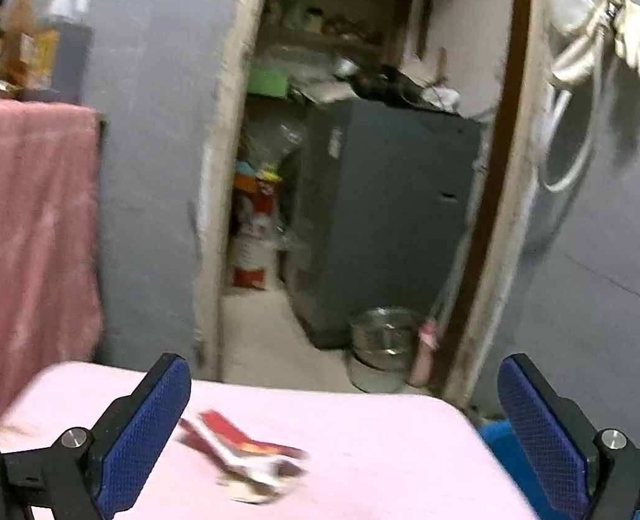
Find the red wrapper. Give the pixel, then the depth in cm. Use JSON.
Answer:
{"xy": [244, 456], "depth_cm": 25.5}

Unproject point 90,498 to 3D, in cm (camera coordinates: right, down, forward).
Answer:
(-4.3, 4.4, 5.0)

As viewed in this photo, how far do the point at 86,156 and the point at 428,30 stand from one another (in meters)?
1.767

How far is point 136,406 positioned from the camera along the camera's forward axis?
80 millimetres

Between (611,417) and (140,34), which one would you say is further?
(611,417)

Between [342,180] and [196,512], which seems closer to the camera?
[196,512]

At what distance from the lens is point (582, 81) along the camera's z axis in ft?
2.101

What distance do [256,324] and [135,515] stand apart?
125.3 cm

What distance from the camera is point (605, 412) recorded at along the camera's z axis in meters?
0.632

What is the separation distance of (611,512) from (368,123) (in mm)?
1135

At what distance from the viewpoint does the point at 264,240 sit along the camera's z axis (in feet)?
5.530

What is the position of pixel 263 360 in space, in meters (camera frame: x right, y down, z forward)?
(-0.190, 0.335, 1.230)

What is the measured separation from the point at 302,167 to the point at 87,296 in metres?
1.104

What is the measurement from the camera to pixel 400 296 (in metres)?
1.313

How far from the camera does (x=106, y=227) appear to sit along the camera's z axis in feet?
2.155

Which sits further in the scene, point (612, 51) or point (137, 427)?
point (612, 51)

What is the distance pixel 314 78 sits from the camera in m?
1.776

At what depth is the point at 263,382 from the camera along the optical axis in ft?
3.686
